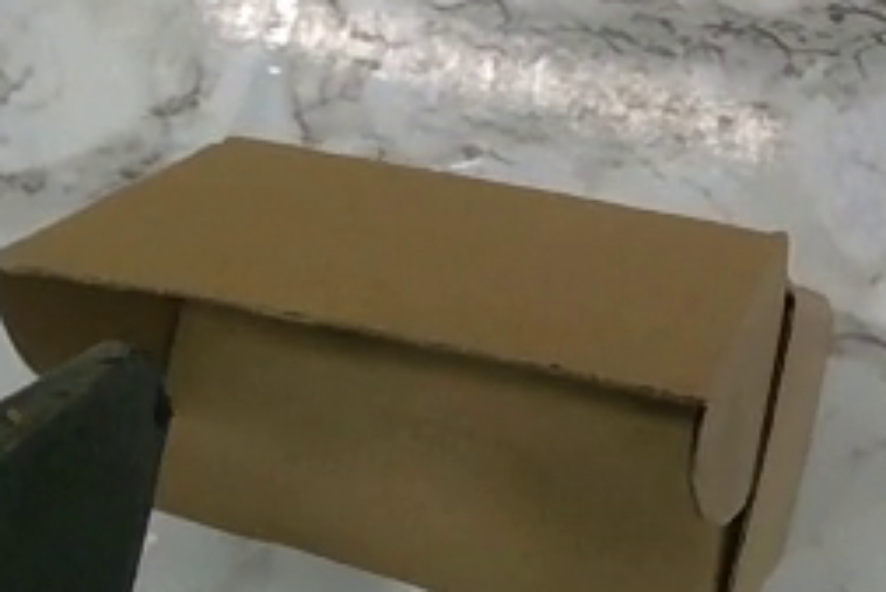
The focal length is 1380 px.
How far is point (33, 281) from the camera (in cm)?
20.0
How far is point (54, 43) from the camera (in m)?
0.38
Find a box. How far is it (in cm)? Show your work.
Pixel: (534, 404)
Edges: (353, 562), (441, 173)
Size in the image = √((441 − 353)² + (562 − 173)²) = 399 px
Physical size ≈ 6.8 cm
Distance = focal length × physical size / size in the image = 1380 × 6.8 / 399 = 23.5 cm
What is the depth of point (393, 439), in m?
0.23
